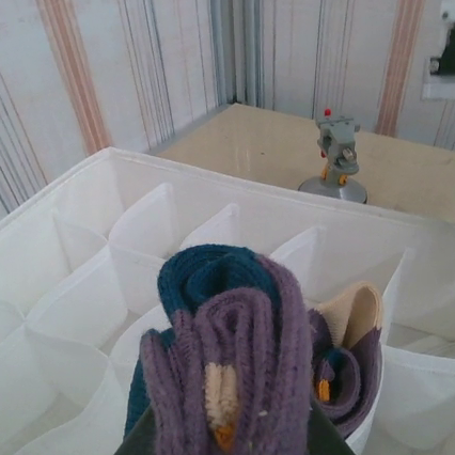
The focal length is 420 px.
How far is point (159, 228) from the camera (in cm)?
33.9
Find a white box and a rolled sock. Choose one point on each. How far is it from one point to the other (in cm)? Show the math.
White box: pixel (5, 268), depth ≈ 28.8 cm
Rolled sock: pixel (229, 374), depth ≈ 7.7 cm
Offset in the image plane ≈ 15.3 cm
Depth offset = 28.8 - 7.7 = 21.1 cm
Total distance = √(offset in the image plane² + depth offset²) = √(15.3² + 21.1²) = 26.1 cm
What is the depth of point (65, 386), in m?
0.264
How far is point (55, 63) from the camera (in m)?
0.445
